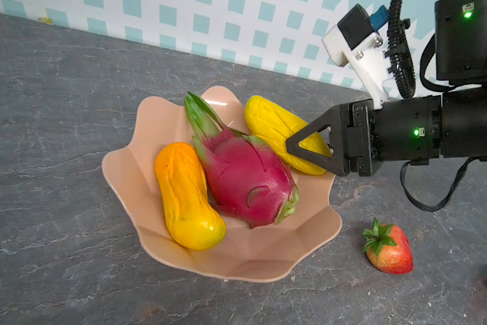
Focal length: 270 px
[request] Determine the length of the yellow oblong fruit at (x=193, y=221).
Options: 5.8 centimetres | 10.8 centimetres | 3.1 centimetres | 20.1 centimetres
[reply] 10.8 centimetres
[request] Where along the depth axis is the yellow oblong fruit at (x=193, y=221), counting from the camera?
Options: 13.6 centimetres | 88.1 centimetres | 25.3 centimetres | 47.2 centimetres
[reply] 25.3 centimetres
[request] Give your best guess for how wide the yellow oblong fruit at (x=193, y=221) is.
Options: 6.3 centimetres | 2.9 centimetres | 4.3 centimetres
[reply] 4.3 centimetres
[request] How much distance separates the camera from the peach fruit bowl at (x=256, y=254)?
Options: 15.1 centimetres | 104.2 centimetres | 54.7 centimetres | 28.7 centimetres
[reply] 28.7 centimetres
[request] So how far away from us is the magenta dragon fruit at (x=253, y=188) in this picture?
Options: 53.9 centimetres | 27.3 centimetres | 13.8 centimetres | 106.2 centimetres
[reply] 27.3 centimetres
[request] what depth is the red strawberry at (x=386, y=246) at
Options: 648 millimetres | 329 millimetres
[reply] 329 millimetres
